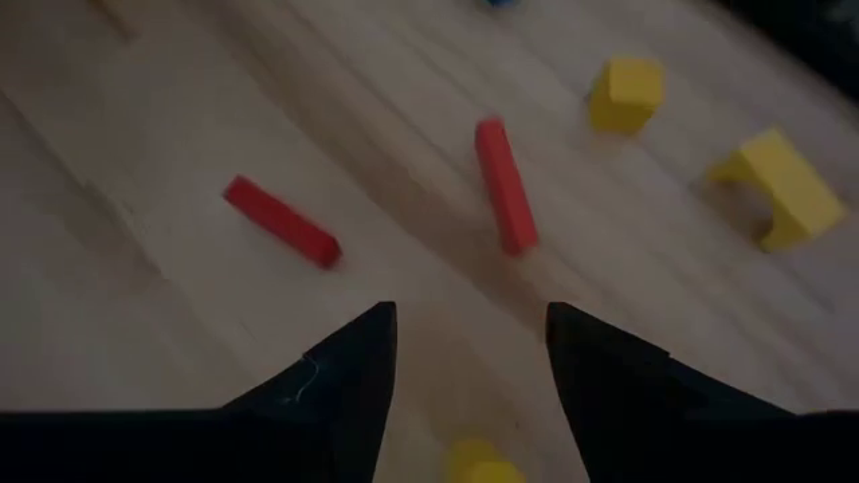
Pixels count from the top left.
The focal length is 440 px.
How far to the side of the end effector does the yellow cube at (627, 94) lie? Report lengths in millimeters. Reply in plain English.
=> Taken left-right from the claw, the yellow cube at (627, 94) is located 96 mm to the right.
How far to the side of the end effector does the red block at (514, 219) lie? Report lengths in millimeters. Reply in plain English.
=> Taken left-right from the claw, the red block at (514, 219) is located 31 mm to the right.
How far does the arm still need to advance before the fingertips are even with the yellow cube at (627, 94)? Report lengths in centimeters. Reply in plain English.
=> The gripper's remaining advance to be level with the yellow cube at (627, 94) is 15.7 cm.
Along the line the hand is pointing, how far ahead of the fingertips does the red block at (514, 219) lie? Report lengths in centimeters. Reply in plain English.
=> The along-axis distance from the fingertips to the red block at (514, 219) works out to 11.7 cm.
